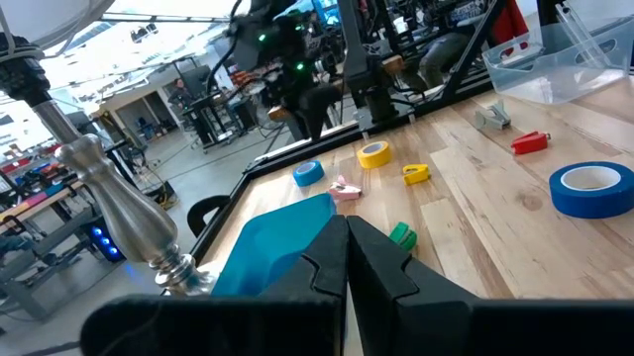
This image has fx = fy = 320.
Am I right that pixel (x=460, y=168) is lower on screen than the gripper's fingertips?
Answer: no
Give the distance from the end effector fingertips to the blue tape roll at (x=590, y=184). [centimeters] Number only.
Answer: 32.1
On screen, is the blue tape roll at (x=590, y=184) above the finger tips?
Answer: yes
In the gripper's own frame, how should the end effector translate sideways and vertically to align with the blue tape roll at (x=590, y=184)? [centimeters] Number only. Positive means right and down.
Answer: [25.2, 5.3]
